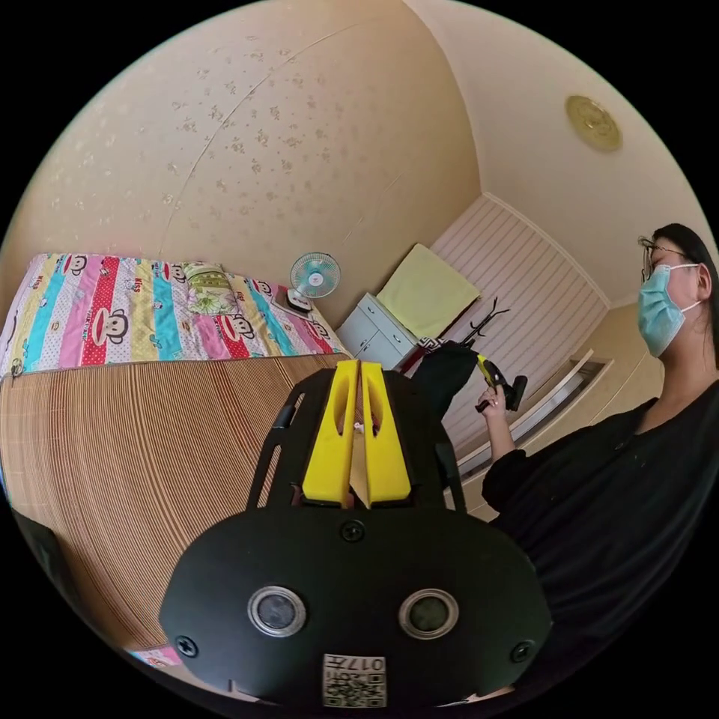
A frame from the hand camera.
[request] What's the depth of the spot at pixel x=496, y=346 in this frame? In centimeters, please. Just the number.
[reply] 223.7
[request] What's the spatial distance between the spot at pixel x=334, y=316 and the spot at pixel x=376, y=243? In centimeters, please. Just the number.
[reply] 98.3
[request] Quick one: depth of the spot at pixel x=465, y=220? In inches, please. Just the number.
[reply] 96.3
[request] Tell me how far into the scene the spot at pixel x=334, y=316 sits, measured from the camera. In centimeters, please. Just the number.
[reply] 251.2
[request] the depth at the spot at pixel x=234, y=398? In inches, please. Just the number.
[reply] 27.3
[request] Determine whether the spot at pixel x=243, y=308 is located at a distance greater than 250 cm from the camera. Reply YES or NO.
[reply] NO
